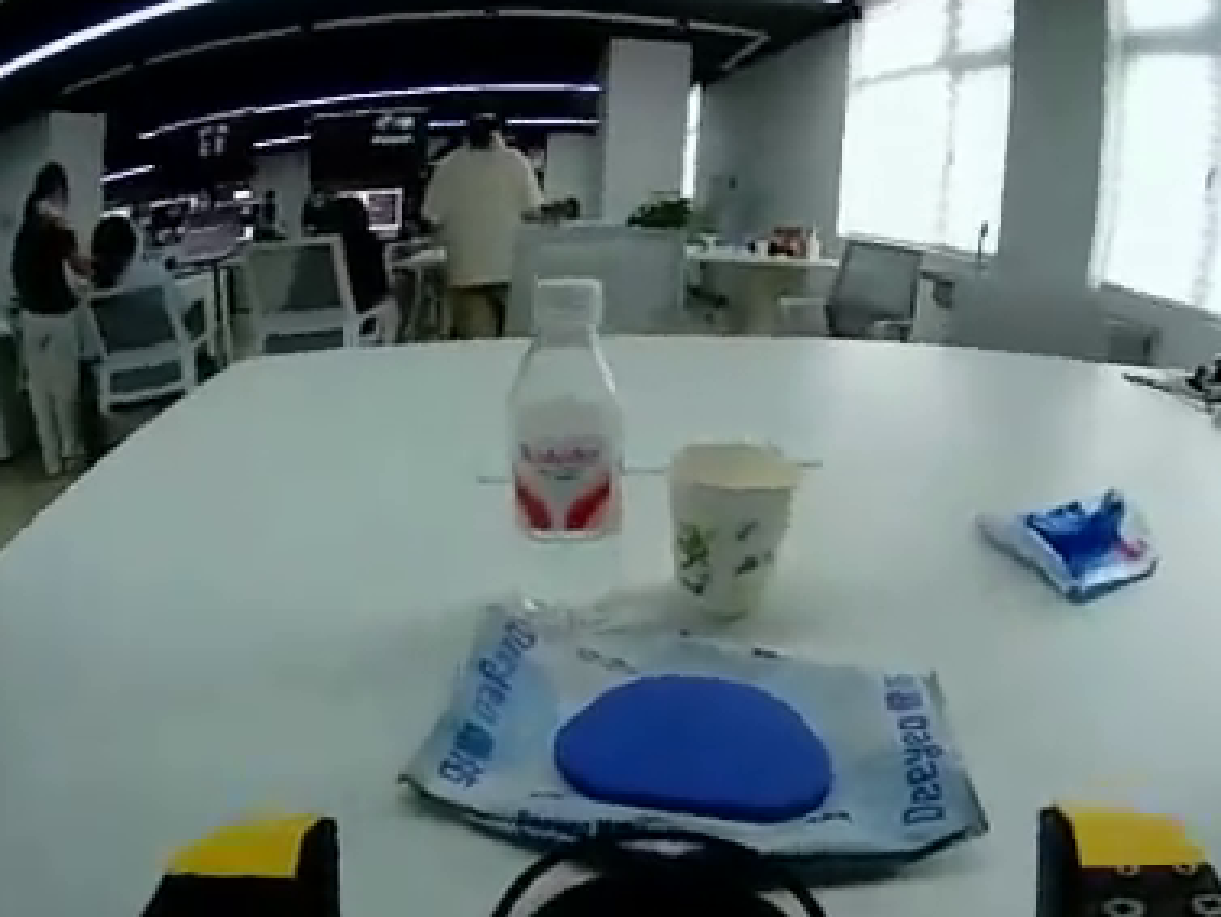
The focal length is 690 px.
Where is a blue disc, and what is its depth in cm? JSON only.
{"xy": [678, 740], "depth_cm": 26.8}
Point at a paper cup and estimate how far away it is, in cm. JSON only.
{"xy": [727, 487], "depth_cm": 33.1}
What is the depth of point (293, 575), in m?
0.38
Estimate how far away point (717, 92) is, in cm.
621.1
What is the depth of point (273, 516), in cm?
45.3
